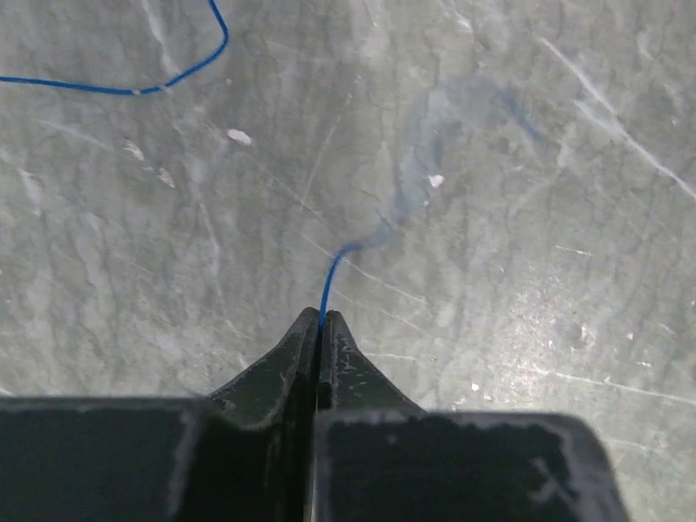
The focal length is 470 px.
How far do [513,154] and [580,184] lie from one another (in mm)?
24

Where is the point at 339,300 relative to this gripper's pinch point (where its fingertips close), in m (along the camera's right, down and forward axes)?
(0.005, -0.004, 0.024)

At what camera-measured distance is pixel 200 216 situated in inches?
6.68

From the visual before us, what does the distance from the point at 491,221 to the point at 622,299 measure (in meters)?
0.053

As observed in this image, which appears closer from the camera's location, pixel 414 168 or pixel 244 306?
pixel 414 168

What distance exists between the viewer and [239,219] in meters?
0.168

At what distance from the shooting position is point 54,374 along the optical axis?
0.649ft

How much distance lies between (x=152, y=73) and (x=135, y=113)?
0.015 m

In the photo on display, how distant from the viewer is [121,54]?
156 mm

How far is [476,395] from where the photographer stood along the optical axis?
17.8 cm

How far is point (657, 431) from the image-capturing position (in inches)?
6.84

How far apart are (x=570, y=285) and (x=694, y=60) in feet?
0.248

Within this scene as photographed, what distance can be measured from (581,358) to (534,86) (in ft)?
0.314

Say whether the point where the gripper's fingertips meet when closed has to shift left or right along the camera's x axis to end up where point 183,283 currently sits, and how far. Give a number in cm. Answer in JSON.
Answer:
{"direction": "left", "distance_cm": 5.5}

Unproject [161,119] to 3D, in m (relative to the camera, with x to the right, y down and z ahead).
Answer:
(-0.064, -0.049, 0.161)

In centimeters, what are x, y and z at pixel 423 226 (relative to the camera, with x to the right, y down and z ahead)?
(2.6, -1.2, 16.1)

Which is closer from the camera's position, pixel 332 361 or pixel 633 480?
pixel 332 361

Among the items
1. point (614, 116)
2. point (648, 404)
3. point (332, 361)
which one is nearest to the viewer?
point (332, 361)

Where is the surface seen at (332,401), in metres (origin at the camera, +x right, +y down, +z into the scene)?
(-0.003, 0.024, 0.079)

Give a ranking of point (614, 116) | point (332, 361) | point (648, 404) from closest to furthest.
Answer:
point (332, 361), point (614, 116), point (648, 404)

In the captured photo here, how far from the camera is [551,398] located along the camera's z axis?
0.175 m

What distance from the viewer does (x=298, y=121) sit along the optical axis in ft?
0.512

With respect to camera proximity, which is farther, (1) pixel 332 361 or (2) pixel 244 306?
(2) pixel 244 306

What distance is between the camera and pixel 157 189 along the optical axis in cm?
16.9

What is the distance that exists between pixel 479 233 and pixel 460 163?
0.024m

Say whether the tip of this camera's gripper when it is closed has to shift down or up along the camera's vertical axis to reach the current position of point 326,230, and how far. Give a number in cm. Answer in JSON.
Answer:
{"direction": "up", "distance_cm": 2.9}

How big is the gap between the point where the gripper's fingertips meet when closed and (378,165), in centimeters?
5.4
